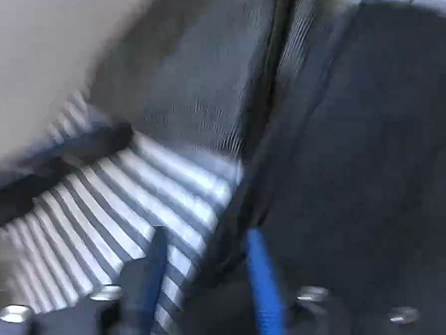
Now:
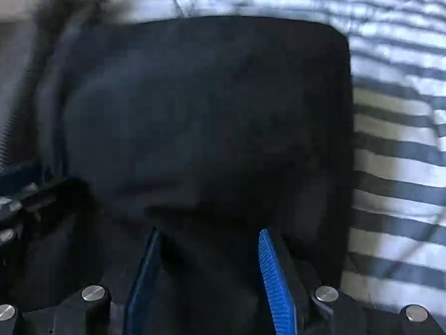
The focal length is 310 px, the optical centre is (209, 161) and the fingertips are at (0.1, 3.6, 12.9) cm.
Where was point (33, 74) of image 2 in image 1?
[276, 37]
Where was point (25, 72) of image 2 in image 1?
[264, 33]
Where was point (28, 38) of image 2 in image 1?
[252, 0]
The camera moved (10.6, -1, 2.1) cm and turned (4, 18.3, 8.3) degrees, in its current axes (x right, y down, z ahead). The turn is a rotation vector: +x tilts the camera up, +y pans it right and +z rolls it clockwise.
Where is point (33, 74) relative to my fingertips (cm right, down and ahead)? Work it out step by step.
Same point in image 1: (276, 37)
Lens distortion: too large to triangulate
Estimated depth ≈ 21.7 cm
Right of the camera ≈ -14.4 cm
Down from the camera ≈ -7.1 cm
From the fingertips = (right, down, depth) − fingertips = (-14.4, -7.1, 21.7) − (0.1, 3.6, 12.9) = (-14.5, -10.7, 8.8) cm
Between the fingers? no
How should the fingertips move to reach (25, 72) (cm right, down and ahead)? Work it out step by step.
Same point in image 1: (264, 33)
Lens distortion: too large to triangulate
Estimated depth ≈ 21.7 cm
Right of the camera ≈ -15.3 cm
Down from the camera ≈ -7.4 cm
From the fingertips = (right, down, depth) − fingertips = (-15.3, -7.4, 21.7) − (0.1, 3.6, 12.9) = (-15.4, -11.0, 8.8) cm
Between the fingers? no
